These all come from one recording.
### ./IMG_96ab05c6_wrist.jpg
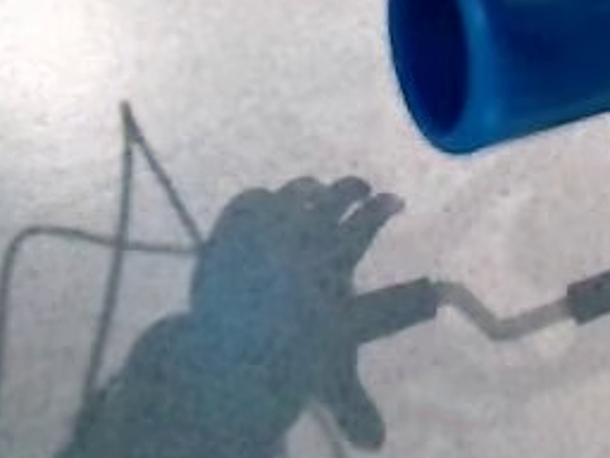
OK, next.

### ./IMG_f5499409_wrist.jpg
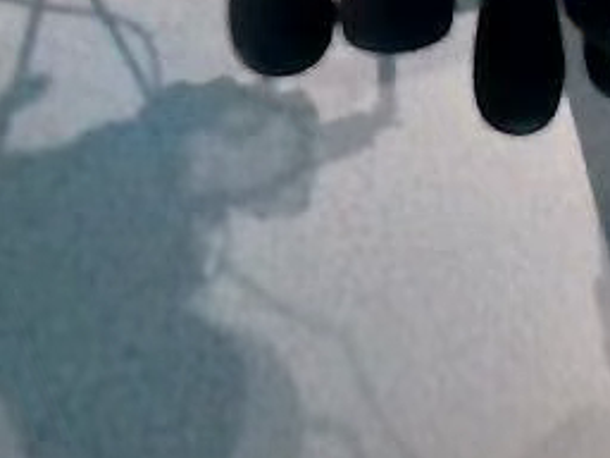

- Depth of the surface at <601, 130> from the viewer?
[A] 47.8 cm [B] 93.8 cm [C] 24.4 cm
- A
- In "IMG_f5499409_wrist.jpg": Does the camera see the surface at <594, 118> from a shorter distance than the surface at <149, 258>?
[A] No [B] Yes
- A
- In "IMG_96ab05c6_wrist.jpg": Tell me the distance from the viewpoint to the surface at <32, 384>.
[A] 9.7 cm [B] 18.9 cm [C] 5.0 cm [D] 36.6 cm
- D
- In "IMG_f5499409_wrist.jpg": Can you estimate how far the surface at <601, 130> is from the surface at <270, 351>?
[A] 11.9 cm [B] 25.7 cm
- B
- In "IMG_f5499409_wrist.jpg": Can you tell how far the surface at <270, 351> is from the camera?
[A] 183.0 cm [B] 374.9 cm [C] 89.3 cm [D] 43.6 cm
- D
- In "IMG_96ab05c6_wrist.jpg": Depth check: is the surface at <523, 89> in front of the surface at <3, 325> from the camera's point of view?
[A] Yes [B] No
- A
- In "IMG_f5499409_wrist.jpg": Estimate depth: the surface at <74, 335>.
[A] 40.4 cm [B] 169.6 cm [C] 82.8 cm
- A
